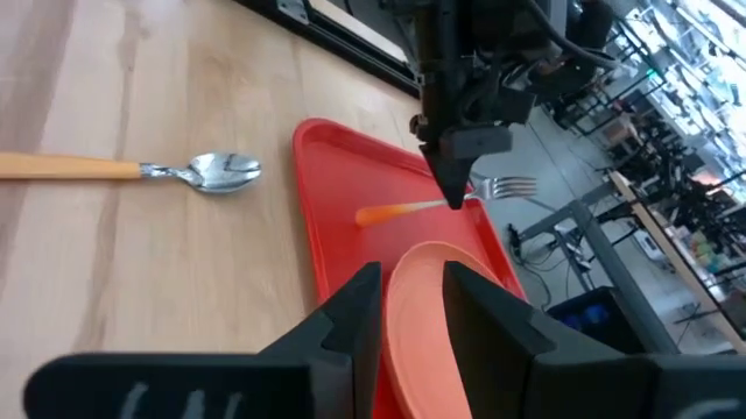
Prompt: If this image had been mistakenly mirrored left-to-right, on which side of the fork near (385, 214) would the yellow handle near (21, 167) appear, right or left? Answer in JSON.
Response: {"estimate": "right"}

Prompt: Were both items moved onto the same ray from the camera without changing their distances, which would be the occluder, the fork near (385, 214) or the yellow handle near (21, 167)? Answer in JSON.
Response: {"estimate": "the yellow handle"}

Prompt: Between the yellow handle near (21, 167) and the image centre, which has the smaller pixel x-coordinate, the centre or the object? Answer in JSON.
Response: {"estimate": "the object"}

Prompt: If I stand where the camera is, which way do I move my hand to go from the spoon near (222, 172) to the fork near (385, 214), left or right? Answer in JSON.
Response: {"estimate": "right"}

Prompt: Which gripper side, right or left, should face the spoon near (222, 172) for a sideways push, as the camera sees it? Answer in JSON.
Response: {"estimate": "left"}

